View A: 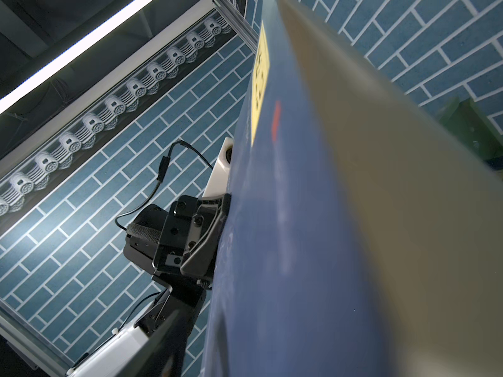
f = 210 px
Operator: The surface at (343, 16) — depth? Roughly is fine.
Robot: 48 cm
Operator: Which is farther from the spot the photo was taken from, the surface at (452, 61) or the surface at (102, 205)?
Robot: the surface at (102, 205)
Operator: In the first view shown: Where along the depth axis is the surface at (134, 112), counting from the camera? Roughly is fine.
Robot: 67 cm
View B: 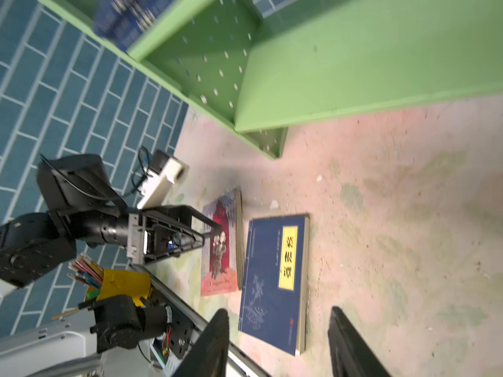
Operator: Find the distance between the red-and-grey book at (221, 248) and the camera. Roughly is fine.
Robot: 46 cm
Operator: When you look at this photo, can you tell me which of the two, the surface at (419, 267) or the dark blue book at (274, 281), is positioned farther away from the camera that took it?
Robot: the dark blue book at (274, 281)
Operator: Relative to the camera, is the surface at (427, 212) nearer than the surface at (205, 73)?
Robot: yes
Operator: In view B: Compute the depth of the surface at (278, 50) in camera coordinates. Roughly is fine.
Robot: 33 cm
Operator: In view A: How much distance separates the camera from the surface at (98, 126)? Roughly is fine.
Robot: 65 cm
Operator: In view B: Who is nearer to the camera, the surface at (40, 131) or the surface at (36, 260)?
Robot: the surface at (36, 260)
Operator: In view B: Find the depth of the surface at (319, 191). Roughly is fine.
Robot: 35 cm
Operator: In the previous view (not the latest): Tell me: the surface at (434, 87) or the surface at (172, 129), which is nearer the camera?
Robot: the surface at (434, 87)
